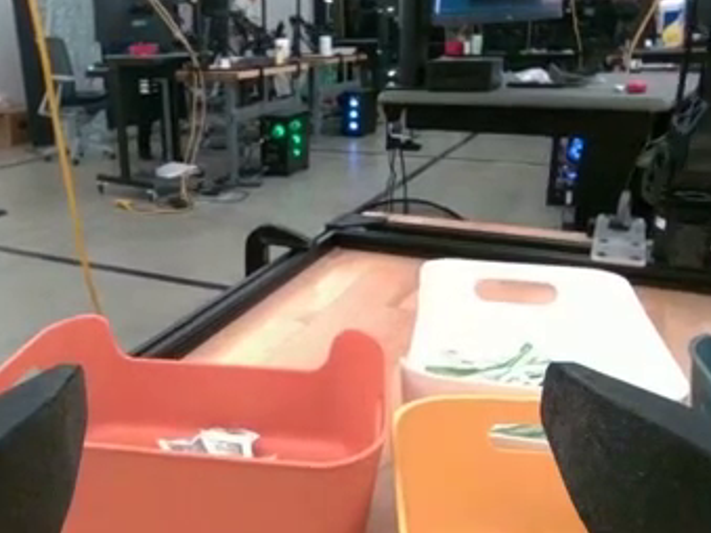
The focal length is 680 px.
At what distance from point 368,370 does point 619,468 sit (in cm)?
31.1

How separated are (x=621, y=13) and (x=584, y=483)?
15.725ft

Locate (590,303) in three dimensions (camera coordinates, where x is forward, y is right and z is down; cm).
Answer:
(50.1, 16.0, 2.5)

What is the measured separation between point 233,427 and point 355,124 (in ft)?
14.651

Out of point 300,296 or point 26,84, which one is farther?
point 26,84

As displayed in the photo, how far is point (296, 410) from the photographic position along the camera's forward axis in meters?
0.420

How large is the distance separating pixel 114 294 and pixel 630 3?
141.43 inches

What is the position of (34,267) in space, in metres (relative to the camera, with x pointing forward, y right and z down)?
(2.640, -1.324, 0.004)

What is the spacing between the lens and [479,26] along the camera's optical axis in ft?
4.176

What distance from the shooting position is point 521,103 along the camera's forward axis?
42.99 inches

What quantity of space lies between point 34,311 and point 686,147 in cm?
214.9

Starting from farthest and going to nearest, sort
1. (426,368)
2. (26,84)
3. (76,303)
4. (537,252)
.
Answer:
(26,84) > (76,303) > (537,252) > (426,368)

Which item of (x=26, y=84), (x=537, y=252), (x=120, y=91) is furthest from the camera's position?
(x=26, y=84)

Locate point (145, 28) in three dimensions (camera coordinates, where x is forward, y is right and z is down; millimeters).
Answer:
(3699, -1186, -1349)

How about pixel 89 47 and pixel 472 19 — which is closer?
pixel 472 19

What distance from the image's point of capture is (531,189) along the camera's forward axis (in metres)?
3.810

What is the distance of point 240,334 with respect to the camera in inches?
23.33

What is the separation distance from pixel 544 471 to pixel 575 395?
0.830 ft

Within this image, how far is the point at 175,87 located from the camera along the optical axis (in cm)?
371.5

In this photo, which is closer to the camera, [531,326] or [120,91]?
[531,326]

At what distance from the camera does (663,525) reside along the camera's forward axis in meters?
0.086

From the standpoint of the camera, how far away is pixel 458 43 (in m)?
1.225

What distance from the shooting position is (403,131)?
3.957 feet
